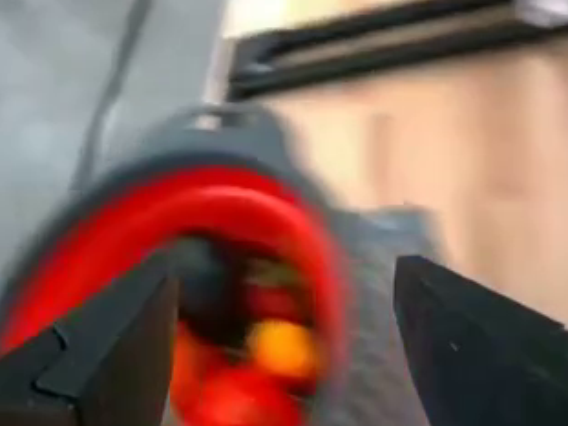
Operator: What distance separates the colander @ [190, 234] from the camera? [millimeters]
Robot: The camera is 302 mm from the colander @ [190, 234].
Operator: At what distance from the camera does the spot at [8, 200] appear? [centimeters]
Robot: Its depth is about 206.8 cm.
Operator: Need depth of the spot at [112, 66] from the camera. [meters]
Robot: It's roughly 2.252 m from the lens.
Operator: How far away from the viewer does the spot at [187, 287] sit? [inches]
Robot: Maybe 11.1 in.
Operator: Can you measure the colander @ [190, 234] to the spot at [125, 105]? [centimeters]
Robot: That's roughly 191.3 cm.
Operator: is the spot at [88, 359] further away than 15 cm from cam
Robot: no
